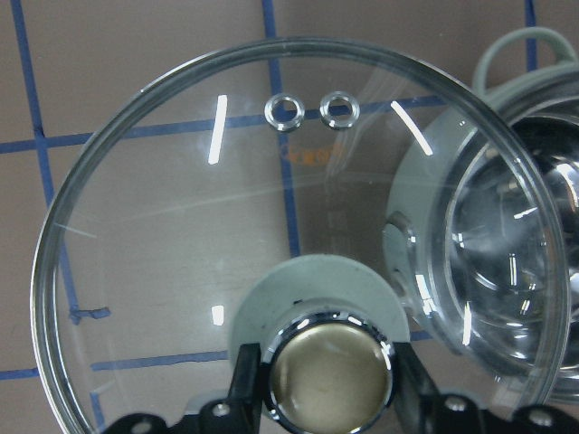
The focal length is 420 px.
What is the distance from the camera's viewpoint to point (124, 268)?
427 mm

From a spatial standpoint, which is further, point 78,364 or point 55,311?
point 78,364

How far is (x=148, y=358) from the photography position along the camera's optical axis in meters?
0.44

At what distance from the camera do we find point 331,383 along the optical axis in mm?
137

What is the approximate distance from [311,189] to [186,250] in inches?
5.52

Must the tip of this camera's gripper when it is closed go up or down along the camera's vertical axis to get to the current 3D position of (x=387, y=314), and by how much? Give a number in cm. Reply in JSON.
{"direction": "up", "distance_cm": 2.0}

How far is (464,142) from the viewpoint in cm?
23.7

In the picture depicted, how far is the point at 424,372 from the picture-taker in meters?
0.13

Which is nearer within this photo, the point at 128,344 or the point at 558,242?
the point at 558,242

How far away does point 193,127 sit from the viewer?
1.332 feet

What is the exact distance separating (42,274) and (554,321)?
0.24 metres

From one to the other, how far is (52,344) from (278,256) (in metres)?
0.25

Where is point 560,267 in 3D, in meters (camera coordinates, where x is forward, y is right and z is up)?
(0.205, 0.131, -0.025)

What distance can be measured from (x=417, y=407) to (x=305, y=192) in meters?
0.30

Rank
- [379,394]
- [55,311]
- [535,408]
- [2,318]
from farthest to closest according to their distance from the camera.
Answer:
[2,318] > [55,311] > [379,394] > [535,408]

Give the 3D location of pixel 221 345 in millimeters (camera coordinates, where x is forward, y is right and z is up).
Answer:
(438, -76, -136)

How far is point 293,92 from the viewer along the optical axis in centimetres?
40.0

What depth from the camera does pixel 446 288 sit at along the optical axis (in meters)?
0.29

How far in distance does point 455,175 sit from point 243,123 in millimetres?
221

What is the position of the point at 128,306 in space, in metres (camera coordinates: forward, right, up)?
(0.433, -0.171, -0.093)

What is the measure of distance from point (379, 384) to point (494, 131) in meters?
0.13

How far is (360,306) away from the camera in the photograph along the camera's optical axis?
15.8cm

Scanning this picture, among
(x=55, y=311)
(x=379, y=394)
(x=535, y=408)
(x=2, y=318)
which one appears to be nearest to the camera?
(x=535, y=408)

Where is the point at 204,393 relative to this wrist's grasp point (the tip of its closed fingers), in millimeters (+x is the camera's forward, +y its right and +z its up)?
(286, -107, -131)

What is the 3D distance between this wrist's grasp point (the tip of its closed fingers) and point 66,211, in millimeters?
127

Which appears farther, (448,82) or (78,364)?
(78,364)

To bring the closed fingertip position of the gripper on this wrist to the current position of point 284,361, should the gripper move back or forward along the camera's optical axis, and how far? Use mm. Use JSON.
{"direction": "back", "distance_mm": 24}
